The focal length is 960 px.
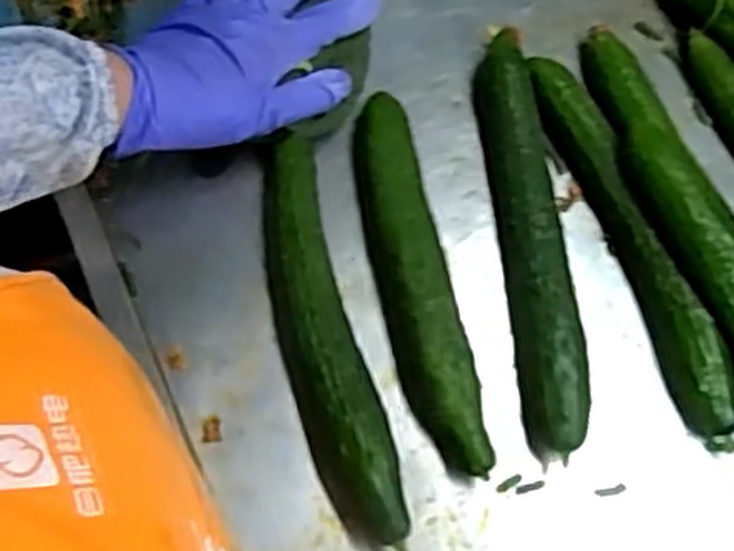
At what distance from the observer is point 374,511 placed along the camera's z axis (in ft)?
1.719

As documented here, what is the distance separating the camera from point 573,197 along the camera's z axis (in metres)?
0.623

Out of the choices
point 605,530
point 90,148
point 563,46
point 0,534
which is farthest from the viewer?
point 563,46

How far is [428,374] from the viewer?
0.549 meters

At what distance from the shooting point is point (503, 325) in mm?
598

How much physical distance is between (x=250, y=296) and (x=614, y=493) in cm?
24.6

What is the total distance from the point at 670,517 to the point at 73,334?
39.8 cm

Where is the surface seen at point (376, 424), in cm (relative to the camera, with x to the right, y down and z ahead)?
(0.5, 8.3, 53.6)

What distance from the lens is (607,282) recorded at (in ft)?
2.000

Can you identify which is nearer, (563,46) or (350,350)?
(350,350)

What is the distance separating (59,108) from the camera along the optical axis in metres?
0.494

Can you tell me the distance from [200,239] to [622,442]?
286 mm

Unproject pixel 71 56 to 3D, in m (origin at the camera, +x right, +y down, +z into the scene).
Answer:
(-0.155, -0.115, 0.502)

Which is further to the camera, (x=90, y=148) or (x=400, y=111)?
(x=400, y=111)

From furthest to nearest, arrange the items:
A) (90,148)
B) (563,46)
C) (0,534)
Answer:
(563,46), (90,148), (0,534)

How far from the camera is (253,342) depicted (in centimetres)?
58.5

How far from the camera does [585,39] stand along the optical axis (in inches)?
25.92

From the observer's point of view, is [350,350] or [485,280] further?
[485,280]

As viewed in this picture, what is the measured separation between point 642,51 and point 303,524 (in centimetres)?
38.7

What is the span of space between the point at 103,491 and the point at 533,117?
410 mm

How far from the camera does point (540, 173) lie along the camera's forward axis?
0.589m

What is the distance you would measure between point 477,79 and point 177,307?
0.239 m

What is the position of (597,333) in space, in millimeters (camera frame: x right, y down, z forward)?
(142, 36, 600)
